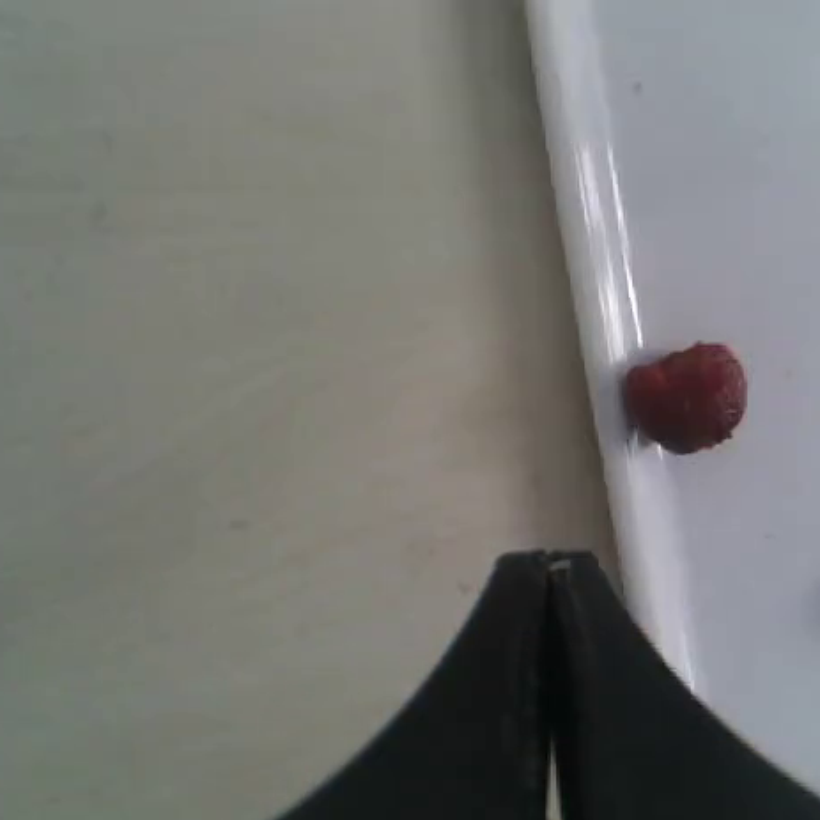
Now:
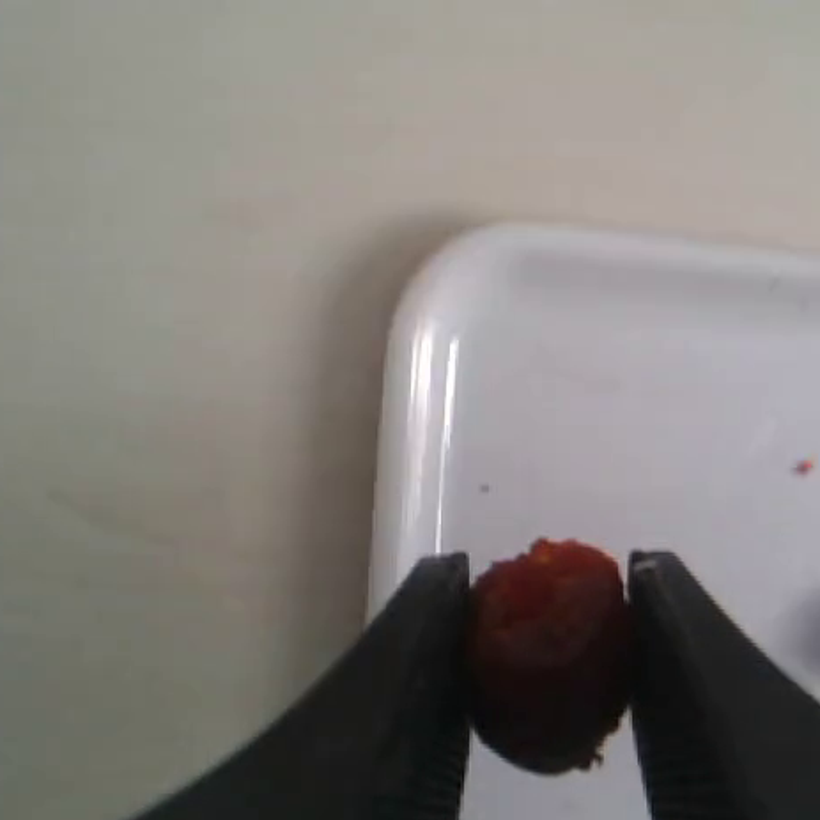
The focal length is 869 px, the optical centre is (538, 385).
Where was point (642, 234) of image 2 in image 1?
out of view
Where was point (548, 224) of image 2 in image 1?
out of view
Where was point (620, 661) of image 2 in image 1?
on the gripper
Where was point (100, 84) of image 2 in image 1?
out of view
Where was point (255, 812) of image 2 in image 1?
on the gripper
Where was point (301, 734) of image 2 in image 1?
on the gripper
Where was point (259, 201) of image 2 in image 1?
out of view
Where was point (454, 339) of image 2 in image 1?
out of view
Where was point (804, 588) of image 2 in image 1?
out of view
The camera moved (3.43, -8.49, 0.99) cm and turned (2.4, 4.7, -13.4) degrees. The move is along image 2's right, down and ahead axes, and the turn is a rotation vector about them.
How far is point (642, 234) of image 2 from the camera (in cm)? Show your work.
Match in image 1: out of view, so can't triangulate
Depth ≈ 21.6 cm
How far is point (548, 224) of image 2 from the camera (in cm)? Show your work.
Match in image 1: out of view, so can't triangulate
Depth ≈ 20.9 cm
